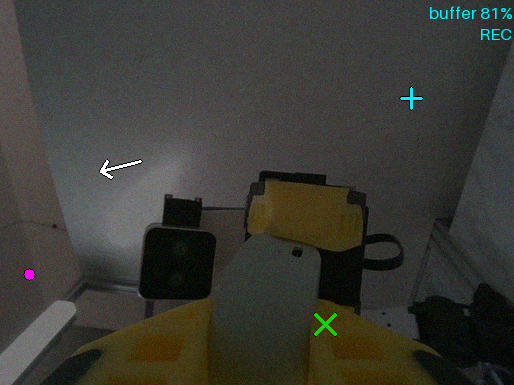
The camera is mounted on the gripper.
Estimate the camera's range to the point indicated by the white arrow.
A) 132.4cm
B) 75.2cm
B) 75.2cm

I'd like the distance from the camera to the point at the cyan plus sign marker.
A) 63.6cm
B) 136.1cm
A) 63.6cm

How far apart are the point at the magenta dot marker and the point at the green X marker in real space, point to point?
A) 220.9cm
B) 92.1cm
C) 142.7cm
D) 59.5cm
A) 220.9cm

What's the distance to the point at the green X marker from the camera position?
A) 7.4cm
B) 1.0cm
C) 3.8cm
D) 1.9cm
A) 7.4cm

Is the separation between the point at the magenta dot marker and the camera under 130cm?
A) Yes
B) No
B) No

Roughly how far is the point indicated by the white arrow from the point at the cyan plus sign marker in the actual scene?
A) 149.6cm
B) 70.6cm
B) 70.6cm

